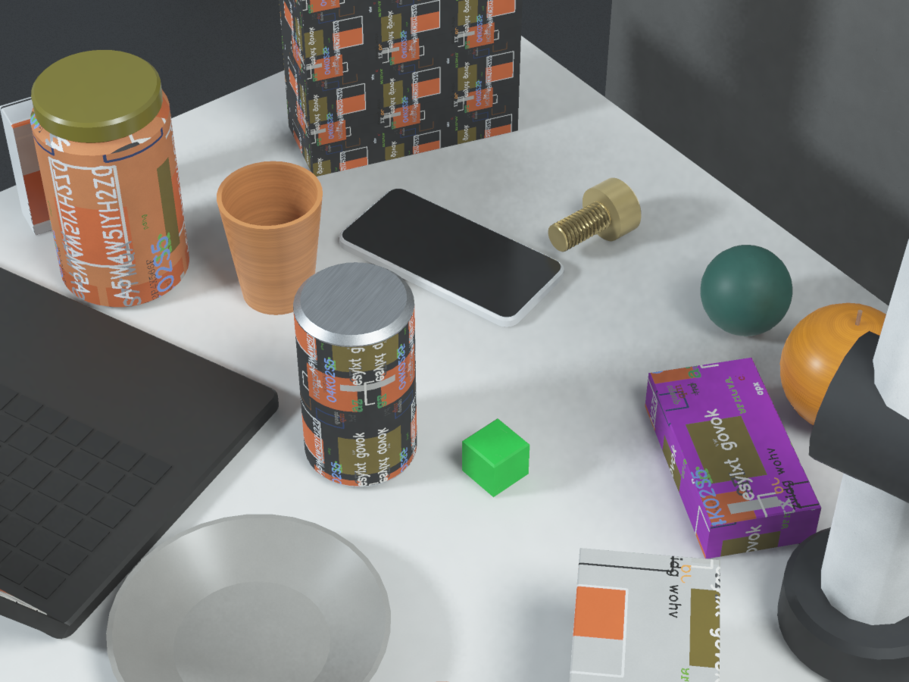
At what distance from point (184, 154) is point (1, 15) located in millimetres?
1673

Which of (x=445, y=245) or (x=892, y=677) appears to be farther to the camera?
(x=445, y=245)

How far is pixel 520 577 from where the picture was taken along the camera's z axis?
1007mm

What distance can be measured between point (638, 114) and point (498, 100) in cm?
35.4

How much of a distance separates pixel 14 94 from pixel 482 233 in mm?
1644

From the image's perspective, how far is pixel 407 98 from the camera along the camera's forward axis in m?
1.237

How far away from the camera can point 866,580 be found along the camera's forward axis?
3.019 feet

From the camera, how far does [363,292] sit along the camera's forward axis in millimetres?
992

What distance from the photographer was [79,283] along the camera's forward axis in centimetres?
114.8

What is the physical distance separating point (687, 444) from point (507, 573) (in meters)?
0.128

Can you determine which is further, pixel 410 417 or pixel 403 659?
pixel 410 417

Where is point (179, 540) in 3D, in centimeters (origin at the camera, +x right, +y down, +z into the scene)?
(-15.0, 10.9, 99.7)

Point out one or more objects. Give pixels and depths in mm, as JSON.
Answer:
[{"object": "can", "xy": [357, 373], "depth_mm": 983}, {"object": "block", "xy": [495, 457], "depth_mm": 1034}]

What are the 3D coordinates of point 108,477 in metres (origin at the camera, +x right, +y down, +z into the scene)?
(-0.198, 0.078, 1.041)

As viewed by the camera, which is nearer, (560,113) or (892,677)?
(892,677)

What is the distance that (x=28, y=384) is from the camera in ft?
3.594

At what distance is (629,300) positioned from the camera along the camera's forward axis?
1.167 metres

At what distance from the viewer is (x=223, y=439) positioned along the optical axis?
106.4 cm
